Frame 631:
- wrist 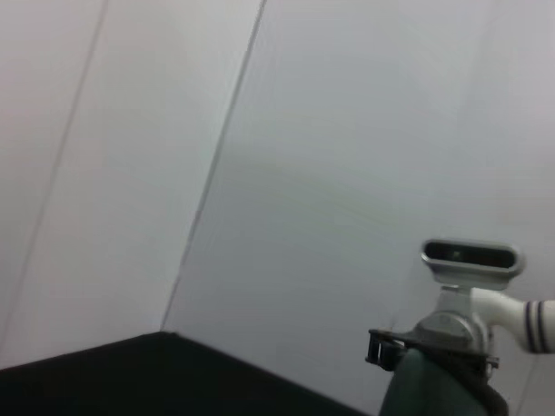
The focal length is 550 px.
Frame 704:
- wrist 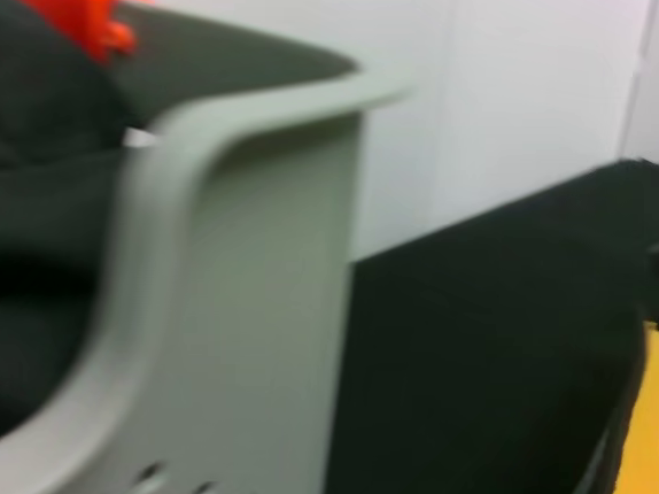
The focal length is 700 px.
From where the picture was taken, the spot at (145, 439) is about 10 cm away.
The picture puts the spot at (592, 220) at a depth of 64 cm.
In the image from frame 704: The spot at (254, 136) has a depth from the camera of 10 cm.
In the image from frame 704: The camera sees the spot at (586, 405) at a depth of 37 cm.
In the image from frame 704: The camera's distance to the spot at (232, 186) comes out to 10 cm.
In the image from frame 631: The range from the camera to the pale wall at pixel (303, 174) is 96 cm.
